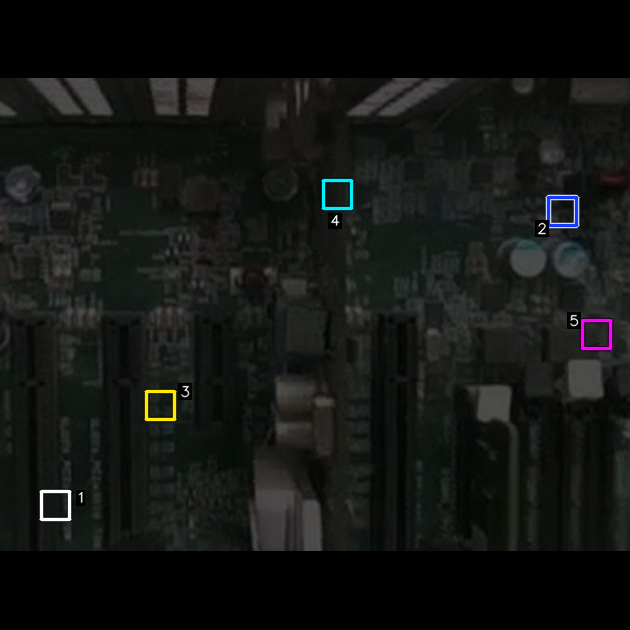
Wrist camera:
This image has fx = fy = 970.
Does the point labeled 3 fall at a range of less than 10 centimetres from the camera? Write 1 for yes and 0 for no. 0
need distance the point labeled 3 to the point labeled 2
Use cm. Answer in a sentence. A string stretched from the point labeled 3 to the point labeled 2 would measure 10.3 centimetres.
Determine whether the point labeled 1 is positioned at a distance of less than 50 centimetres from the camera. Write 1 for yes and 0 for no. 1
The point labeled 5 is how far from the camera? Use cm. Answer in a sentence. Measured from the camera, the point labeled 5 is 23.2 centimetres away.
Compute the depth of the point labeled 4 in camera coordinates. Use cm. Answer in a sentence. The distance from the camera to the point labeled 4 is 20.6 centimetres.
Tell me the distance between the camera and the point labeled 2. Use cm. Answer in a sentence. The depth of the point labeled 2 is 22.9 centimetres.
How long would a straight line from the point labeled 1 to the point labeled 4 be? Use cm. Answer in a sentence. The estimated distance from the point labeled 4 to the point labeled 1 is 9.4 centimetres.
